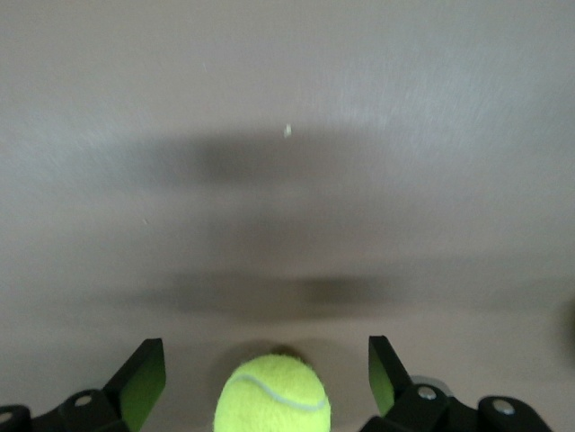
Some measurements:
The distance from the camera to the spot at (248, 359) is 9 inches.
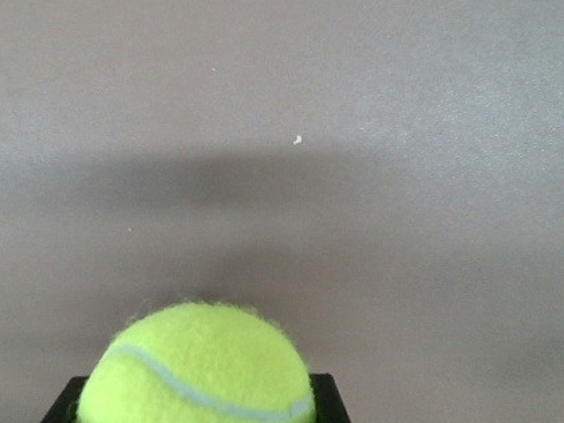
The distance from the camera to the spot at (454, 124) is 10 inches.
